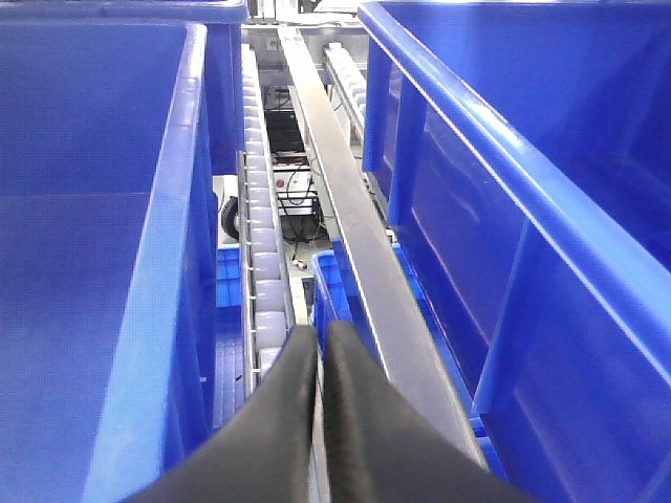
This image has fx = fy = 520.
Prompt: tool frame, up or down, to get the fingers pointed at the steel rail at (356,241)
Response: The gripper should go down.

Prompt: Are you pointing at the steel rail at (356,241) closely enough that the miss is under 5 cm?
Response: Nope

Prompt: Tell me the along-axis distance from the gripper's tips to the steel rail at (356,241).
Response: The steel rail at (356,241) is 23.7 cm ahead.

